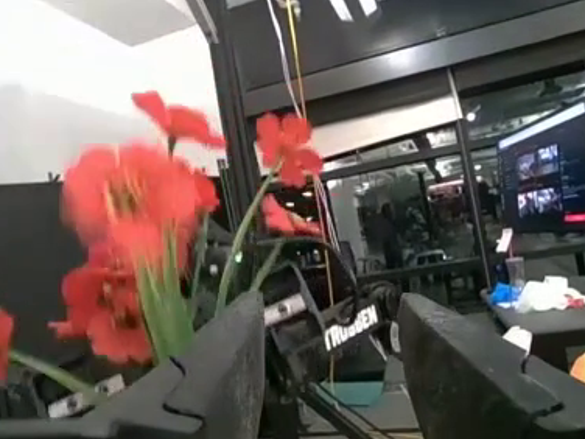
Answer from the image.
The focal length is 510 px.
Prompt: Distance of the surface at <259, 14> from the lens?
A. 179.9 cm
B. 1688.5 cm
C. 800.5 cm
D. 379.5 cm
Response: D

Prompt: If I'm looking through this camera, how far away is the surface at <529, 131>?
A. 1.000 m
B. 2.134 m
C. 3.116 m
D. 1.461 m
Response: D

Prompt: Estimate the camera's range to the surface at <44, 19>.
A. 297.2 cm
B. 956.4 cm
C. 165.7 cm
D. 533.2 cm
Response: A

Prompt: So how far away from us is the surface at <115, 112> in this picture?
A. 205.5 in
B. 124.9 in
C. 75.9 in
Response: B

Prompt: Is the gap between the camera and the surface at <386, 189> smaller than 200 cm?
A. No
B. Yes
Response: A

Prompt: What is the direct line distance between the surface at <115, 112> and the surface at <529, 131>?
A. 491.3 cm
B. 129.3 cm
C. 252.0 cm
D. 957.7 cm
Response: C

